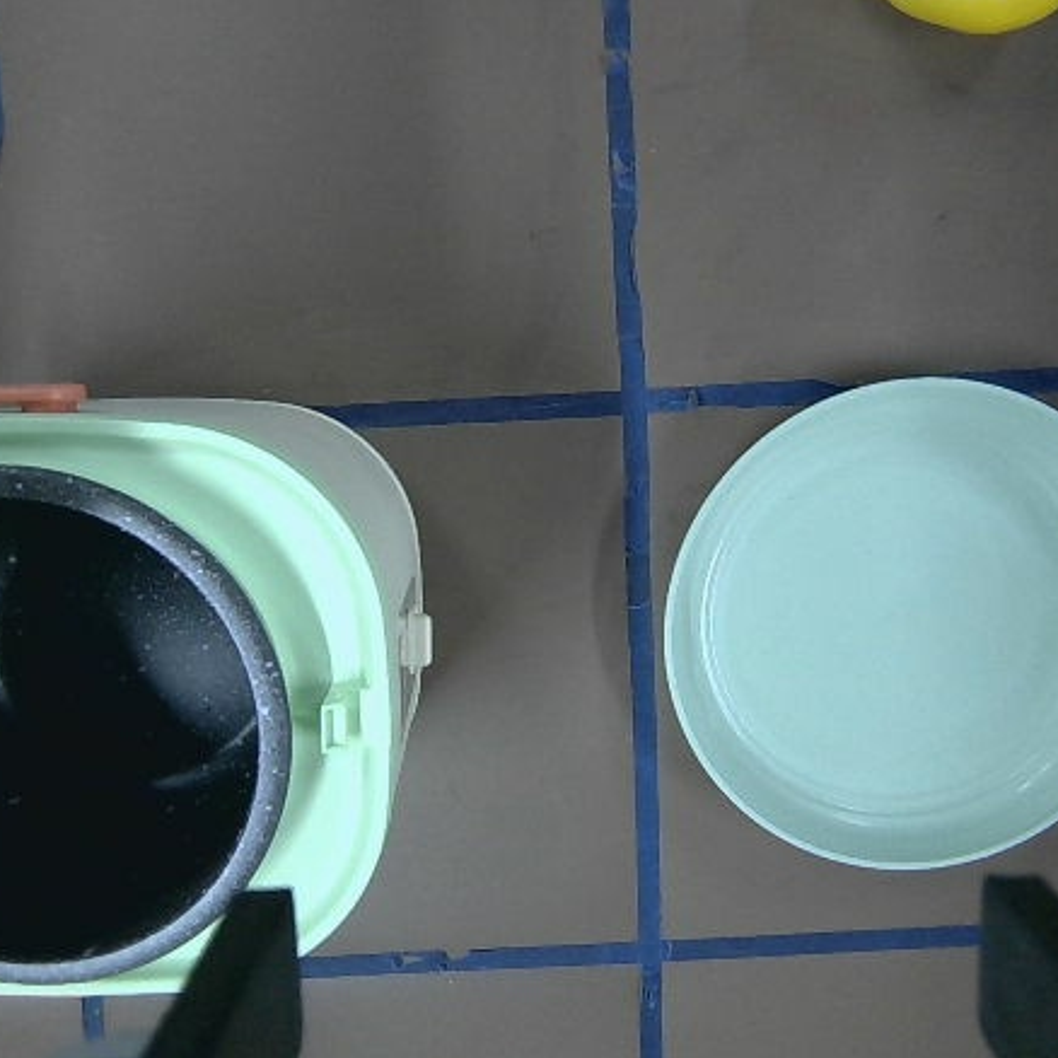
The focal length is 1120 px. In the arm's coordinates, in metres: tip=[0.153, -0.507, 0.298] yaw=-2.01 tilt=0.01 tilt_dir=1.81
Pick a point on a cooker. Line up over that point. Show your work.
Cooker: at (61, 692)
Where the gripper would land: (584, 570)
Offset right in the image ≈ -0.188 m
Offset up in the image ≈ -0.030 m
Image right, in the arm's axes = (cos(yaw), sin(yaw)) = (cos(-2.01), sin(-2.01)) = (-0.425, -0.905)
Image up, in the arm's axes = (-sin(yaw), cos(yaw)) = (0.905, -0.425)
Move = offset right × image right + offset up × image up = -0.188 × (-0.425, -0.905) + (-0.030) × (0.905, -0.425) = (0.053, 0.183) m
Target = tip + move = (0.153, -0.507) + (0.053, 0.183) = (0.206, -0.324) m
Distance to move = √(0.053² + 0.183²) = 0.191 m
Already lined up (within 0.02 m)? 0.191 ≥ 0.02, so no
